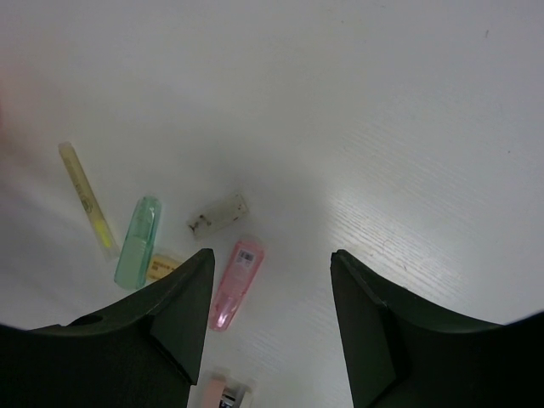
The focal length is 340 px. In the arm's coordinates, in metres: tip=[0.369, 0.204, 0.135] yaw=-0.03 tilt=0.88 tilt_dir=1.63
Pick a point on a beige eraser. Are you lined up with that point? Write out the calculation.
Beige eraser: at (161, 263)
Going straight down, the gripper lands at: (290, 236)
Gap right in the image ≈ -0.115 m
Gap up in the image ≈ -0.024 m
Image right, in the arm's axes = (cos(yaw), sin(yaw)) = (cos(-0.03), sin(-0.03)) = (1.000, -0.030)
Image up, in the arm's axes = (-sin(yaw), cos(yaw)) = (0.030, 1.000)
Move = gap right × image right + gap up × image up = -0.115 × (1.000, -0.030) + (-0.024) × (0.030, 1.000) = (-0.116, -0.021) m
Goal = tip + move = (0.369, 0.204) + (-0.116, -0.021) = (0.253, 0.183) m
Length of the move = √((-0.116)² + (-0.021)²) = 0.118 m
Lined up (within 0.02 m)? 0.118 ≥ 0.02, so no
